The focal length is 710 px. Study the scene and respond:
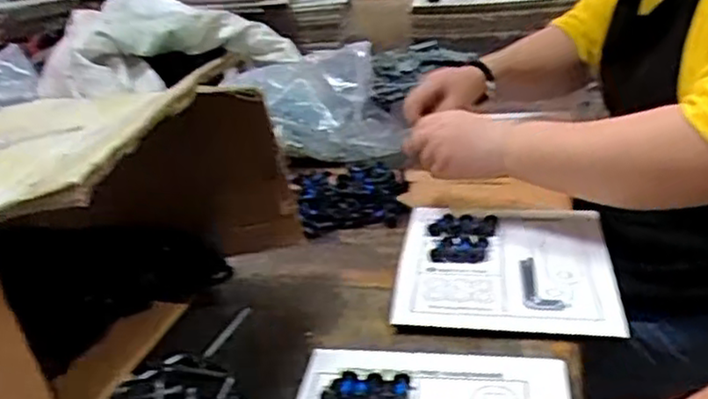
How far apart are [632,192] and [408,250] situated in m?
0.22

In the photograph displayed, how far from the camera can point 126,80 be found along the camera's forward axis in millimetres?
916

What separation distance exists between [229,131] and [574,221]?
37.1 centimetres

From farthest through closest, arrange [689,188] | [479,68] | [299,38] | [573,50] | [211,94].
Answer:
[299,38], [573,50], [479,68], [689,188], [211,94]

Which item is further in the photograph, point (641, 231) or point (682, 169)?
point (641, 231)

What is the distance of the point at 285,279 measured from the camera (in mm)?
672

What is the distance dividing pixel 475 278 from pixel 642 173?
18.2 centimetres

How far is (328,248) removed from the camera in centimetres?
72.4

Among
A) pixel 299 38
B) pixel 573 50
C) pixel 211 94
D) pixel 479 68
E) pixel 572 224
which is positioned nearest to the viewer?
pixel 211 94

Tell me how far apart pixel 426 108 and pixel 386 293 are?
34.4 centimetres

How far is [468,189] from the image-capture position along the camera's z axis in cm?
81.0

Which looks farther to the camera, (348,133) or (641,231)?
(348,133)

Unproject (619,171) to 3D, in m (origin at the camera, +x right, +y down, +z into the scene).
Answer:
(0.247, -0.026, 0.655)

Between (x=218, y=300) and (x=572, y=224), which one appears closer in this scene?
(x=218, y=300)

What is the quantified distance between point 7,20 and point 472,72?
1.56m

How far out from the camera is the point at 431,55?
141.2cm

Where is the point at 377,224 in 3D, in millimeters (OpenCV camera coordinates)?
(25, 27, 765)

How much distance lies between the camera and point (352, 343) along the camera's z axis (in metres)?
0.57

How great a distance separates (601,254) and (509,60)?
1.205 feet

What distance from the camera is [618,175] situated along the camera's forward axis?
0.66 meters

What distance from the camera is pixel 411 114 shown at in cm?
94.0

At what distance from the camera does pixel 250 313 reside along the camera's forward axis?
613 mm

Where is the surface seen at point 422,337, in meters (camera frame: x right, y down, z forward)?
(0.055, 0.112, 0.571)
